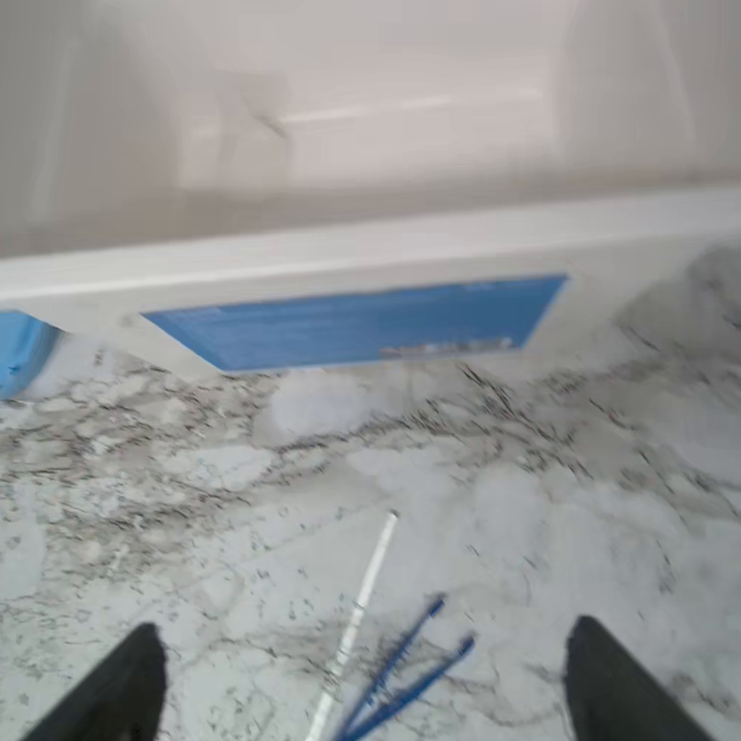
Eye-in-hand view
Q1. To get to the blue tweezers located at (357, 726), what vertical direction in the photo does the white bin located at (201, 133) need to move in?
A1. Down

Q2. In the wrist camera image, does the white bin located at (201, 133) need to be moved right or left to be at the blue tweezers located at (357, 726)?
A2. Right

